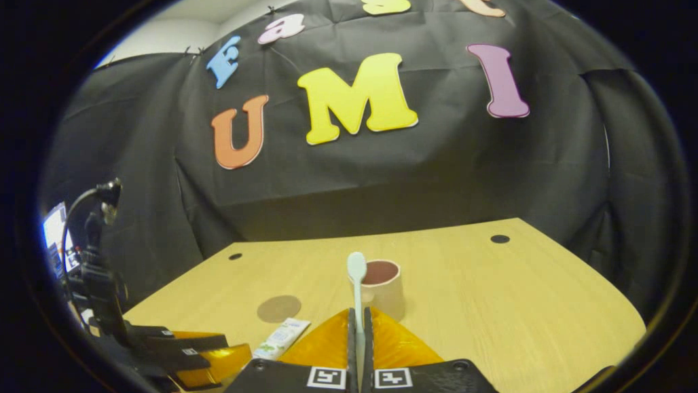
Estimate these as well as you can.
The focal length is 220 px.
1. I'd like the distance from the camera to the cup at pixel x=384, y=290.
0.254 meters
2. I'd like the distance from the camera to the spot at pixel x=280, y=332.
0.283 meters
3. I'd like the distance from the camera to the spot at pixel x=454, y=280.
0.355 meters
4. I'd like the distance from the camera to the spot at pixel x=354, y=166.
0.630 meters
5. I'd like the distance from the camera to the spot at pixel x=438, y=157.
0.559 meters
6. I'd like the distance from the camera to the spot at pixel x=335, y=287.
0.417 meters
